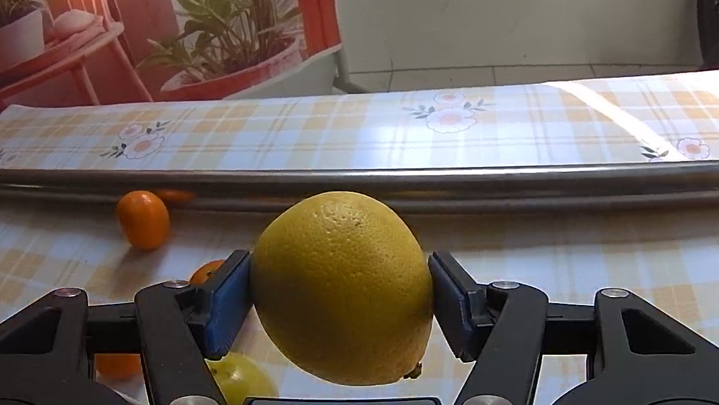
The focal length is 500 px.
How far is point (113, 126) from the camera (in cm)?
47.8
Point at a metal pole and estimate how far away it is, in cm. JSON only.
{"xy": [499, 189], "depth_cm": 27.6}
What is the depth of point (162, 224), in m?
0.307
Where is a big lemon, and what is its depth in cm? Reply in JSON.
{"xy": [343, 286], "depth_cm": 11.2}
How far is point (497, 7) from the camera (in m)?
1.307
